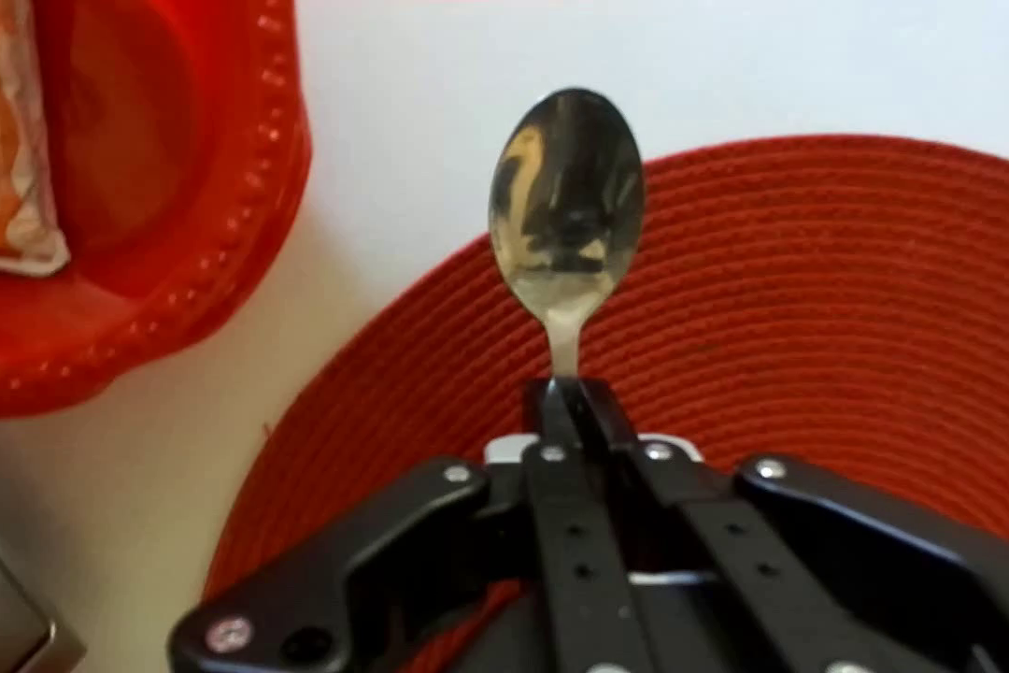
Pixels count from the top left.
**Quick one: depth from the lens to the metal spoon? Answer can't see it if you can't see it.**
~15.6 cm.

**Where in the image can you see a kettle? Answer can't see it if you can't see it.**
can't see it

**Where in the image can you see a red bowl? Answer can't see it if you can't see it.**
column 243, row 216

